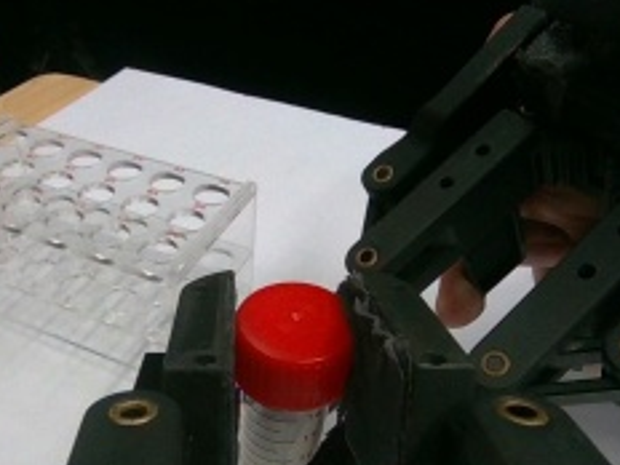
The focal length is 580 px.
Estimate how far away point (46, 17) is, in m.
1.33
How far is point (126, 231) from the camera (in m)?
0.26
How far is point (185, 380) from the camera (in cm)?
7.2
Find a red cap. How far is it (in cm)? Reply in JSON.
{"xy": [295, 335], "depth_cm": 8.5}
